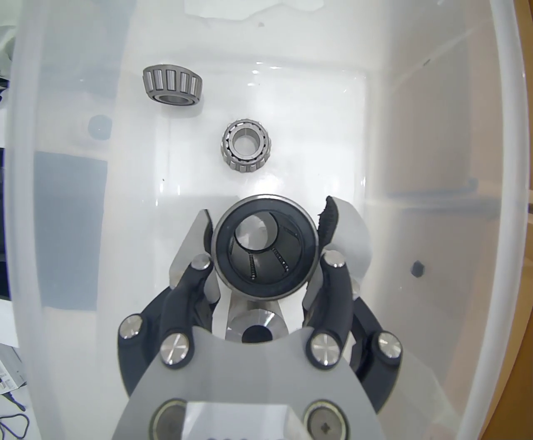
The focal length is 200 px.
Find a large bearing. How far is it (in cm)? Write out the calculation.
Pixel: (241, 161)
Edge pixels: (246, 119), (246, 171)
Span in the image = 171 - 119 = 52 px
Actual span ≈ 3.7 cm
Distance from the camera = focal length × actual span / span in the image = 200 × 3.7 / 52 = 14.2 cm
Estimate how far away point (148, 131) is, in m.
0.15
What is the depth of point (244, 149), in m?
0.15
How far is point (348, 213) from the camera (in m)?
0.10
